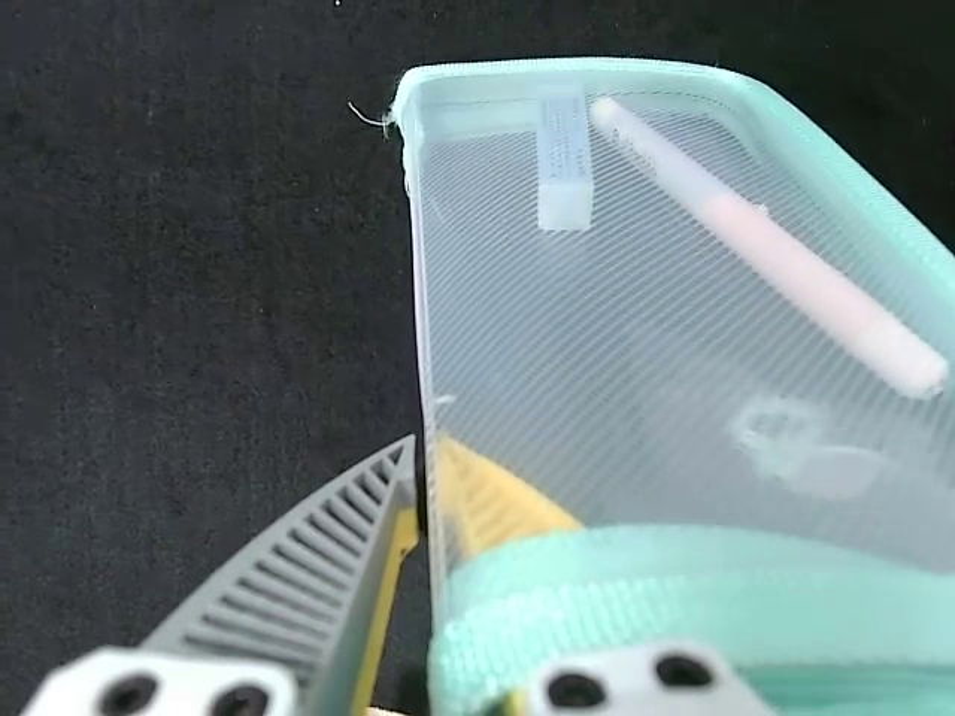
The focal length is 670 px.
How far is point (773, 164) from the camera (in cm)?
21.7
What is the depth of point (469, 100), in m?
0.229
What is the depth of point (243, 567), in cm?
9.7
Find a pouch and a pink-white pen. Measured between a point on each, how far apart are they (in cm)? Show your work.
Pouch: pixel (657, 330), depth ≈ 20.3 cm
Pink-white pen: pixel (776, 254), depth ≈ 18.9 cm
Gap across the image ≈ 3.6 cm
Depth gap = 20.3 - 18.9 = 1.4 cm
Distance = √(gap across the image² + depth gap²) = √(3.6² + 1.4²) = 3.9 cm
